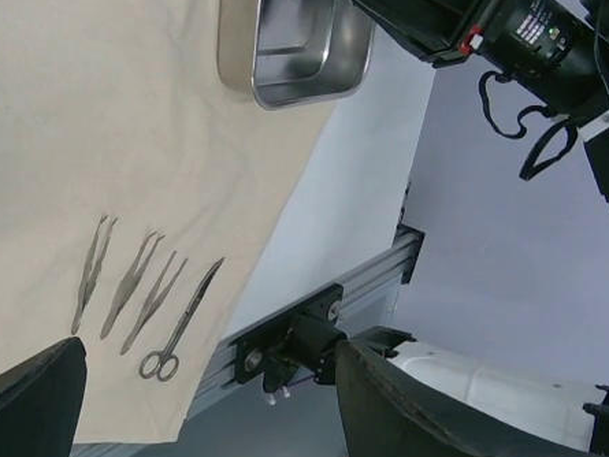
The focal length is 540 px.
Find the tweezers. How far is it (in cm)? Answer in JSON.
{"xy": [103, 236], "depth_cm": 40.4}
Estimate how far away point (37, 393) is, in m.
0.111
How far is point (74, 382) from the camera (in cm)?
13.8
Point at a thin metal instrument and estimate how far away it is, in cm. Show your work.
Location: (130, 281)
Endpoints: (100, 336), (157, 233)
Size in the image = √((157 - 100)² + (336 - 233)²) = 118 px
True size ≈ 9.7 cm
Depth = focal length · true size / size in the image = 540 · 9.7 / 118 = 44.4 cm
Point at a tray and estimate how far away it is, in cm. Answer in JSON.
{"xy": [294, 41], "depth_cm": 46.8}
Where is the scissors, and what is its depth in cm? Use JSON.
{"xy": [160, 363], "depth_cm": 51.9}
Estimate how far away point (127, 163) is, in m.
0.392
